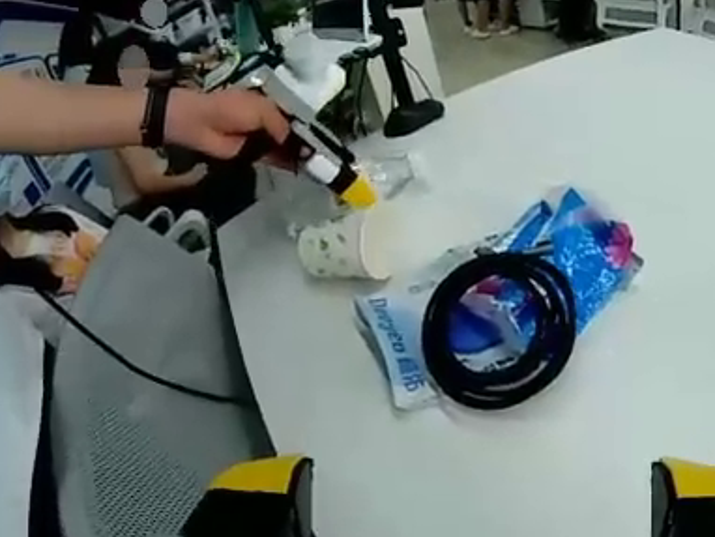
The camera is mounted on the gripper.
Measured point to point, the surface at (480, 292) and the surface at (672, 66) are 67.8 cm apart.
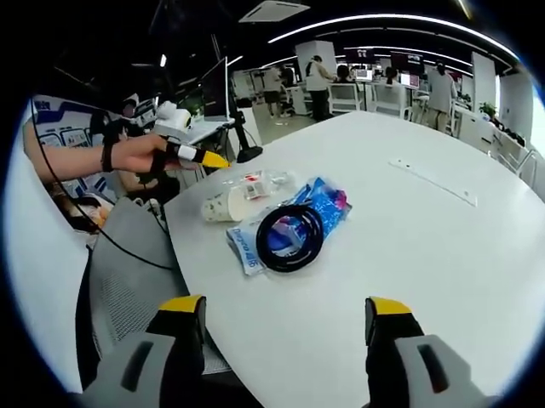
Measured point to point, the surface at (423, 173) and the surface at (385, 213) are 22.8 cm apart.
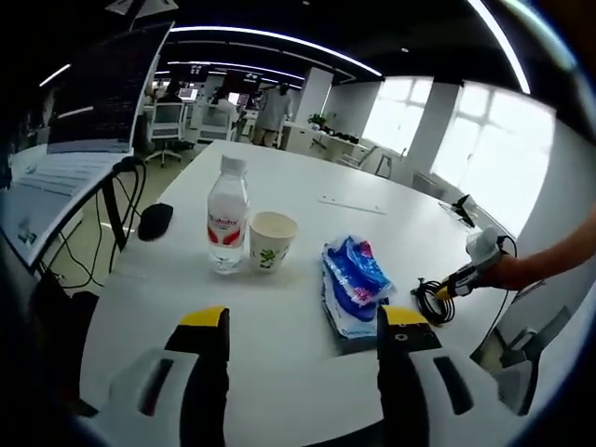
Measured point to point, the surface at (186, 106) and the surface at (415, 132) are 400.3 cm apart.
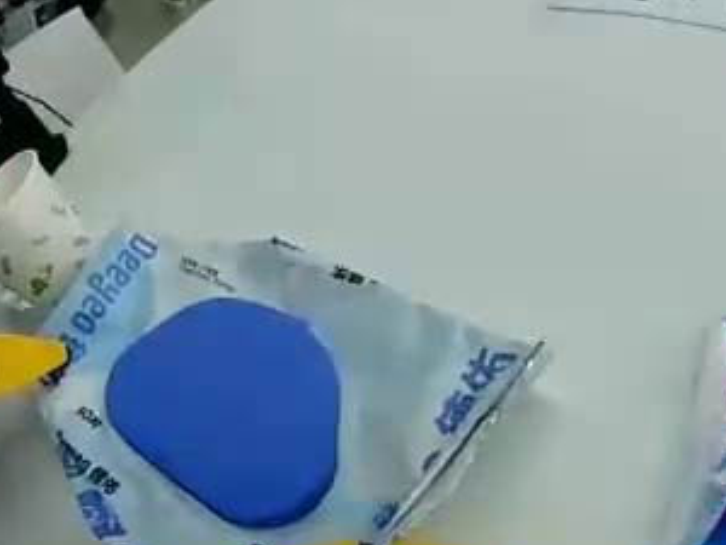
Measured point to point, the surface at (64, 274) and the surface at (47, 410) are 7.1 cm apart.
